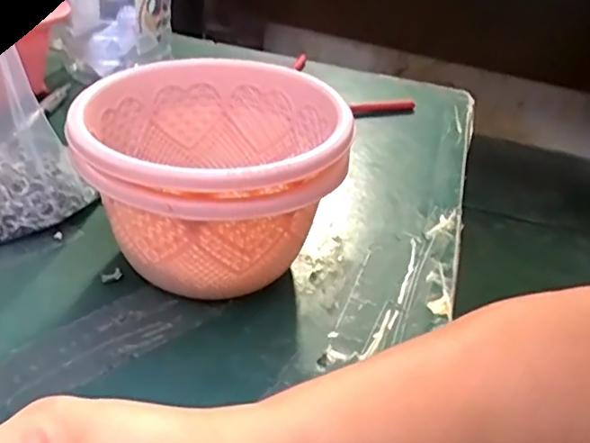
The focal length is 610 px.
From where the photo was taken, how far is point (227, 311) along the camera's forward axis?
1.149 ft

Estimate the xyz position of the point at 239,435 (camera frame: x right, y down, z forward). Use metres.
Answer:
(-0.017, 0.067, 0.192)

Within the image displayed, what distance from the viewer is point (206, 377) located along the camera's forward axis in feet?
1.020

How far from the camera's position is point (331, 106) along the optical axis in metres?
0.348

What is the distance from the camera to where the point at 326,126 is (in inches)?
13.95

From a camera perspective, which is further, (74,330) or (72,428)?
(74,330)

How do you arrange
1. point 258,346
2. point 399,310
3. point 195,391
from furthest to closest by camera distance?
point 399,310 → point 258,346 → point 195,391

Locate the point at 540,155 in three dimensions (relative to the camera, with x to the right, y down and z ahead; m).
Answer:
(0.849, -0.229, 2.130)

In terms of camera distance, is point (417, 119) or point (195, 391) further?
point (417, 119)

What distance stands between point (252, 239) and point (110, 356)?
0.094 m

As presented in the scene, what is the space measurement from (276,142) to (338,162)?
0.303 feet

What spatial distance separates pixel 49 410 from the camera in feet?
0.570

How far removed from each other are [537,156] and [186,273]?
201.8 cm

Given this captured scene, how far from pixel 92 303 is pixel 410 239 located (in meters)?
0.213

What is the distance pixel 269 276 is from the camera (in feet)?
1.140

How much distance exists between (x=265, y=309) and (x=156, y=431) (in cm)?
18.2

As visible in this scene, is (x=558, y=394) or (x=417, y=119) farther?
(x=417, y=119)

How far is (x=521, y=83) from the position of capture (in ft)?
6.262

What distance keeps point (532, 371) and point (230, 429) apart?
13.6cm

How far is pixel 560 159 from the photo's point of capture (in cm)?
212.8

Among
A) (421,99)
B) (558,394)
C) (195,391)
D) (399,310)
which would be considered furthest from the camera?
(421,99)

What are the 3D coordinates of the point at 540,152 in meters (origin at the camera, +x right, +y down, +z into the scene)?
(0.851, -0.238, 2.128)

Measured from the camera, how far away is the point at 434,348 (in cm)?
25.6
